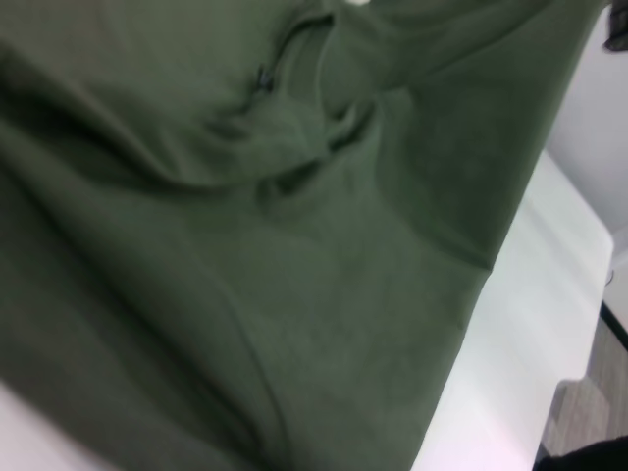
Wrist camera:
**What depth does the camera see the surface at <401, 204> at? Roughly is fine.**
approximately 44 cm

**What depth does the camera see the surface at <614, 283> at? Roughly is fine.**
approximately 88 cm

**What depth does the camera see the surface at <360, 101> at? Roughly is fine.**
approximately 47 cm

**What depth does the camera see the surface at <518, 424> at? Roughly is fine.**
approximately 39 cm

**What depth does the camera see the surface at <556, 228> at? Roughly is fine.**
approximately 67 cm

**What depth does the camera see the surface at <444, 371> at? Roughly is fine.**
approximately 33 cm

